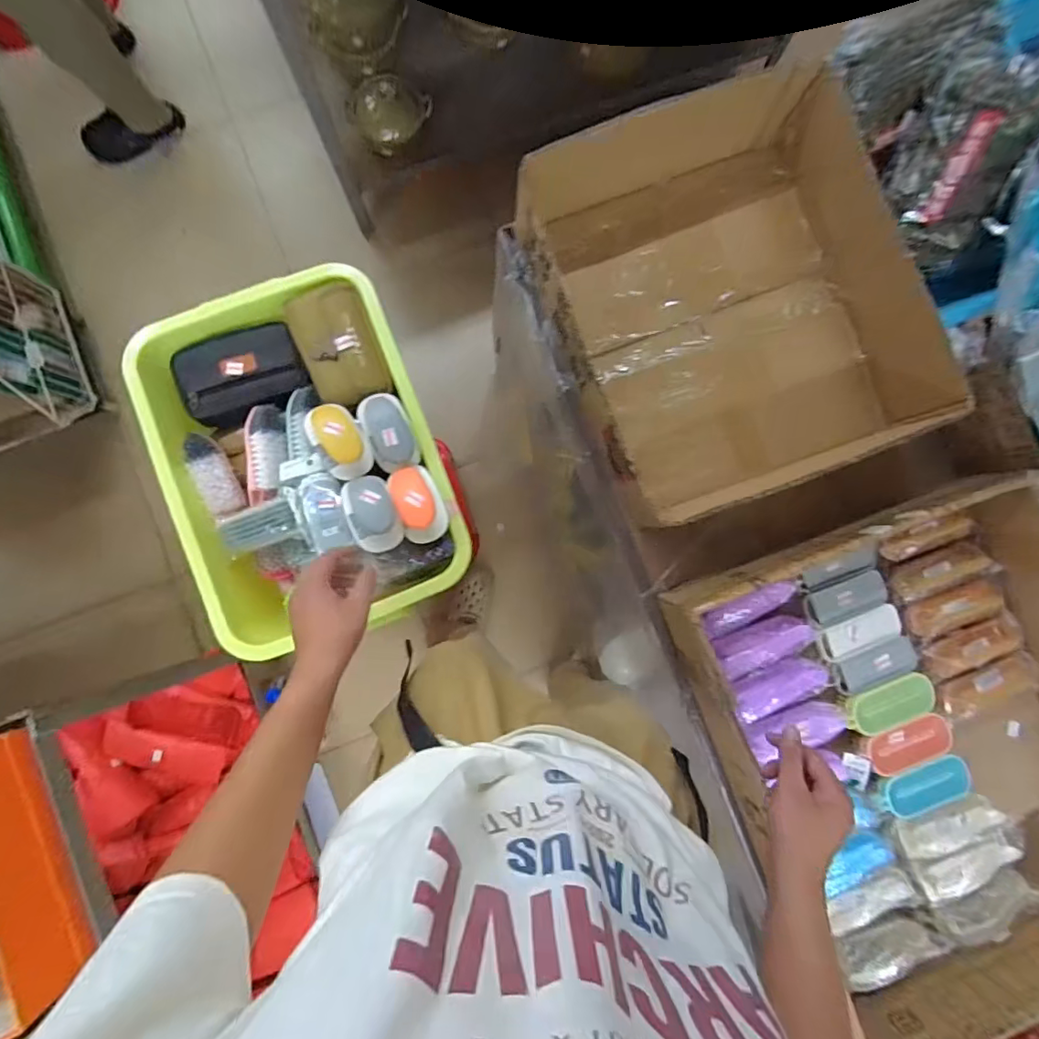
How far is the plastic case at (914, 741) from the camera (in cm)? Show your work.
Endpoints: (870, 762), (952, 728)
Physical size ≈ 12.1 cm
Size in the image = √((952 - 870)² + (762 - 728)²) = 89 px
Focal length ≈ 520 px
Distance = focal length × physical size / size in the image = 520 × 12.1 / 89 = 70.7 cm
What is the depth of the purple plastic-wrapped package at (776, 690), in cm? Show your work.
Endpoints: (735, 707), (828, 668)
Physical size ≈ 13.3 cm
Size in the image = √((828 - 735)² + (707 - 668)²) = 101 px
Distance = focal length × physical size / size in the image = 520 × 13.3 / 101 = 68.5 cm
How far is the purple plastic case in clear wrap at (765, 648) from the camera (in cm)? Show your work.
Endpoints: (719, 664), (811, 625)
Physical size ≈ 13.3 cm
Size in the image = √((811 - 719)² + (664 - 625)²) = 100 px
Distance = focal length × physical size / size in the image = 520 × 13.3 / 100 = 69.2 cm
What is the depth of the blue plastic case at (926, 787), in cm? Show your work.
Endpoints: (883, 807), (969, 771)
Physical size ≈ 12.5 cm
Size in the image = √((969 - 883)² + (807 - 771)²) = 93 px
Distance = focal length × physical size / size in the image = 520 × 12.5 / 93 = 69.9 cm
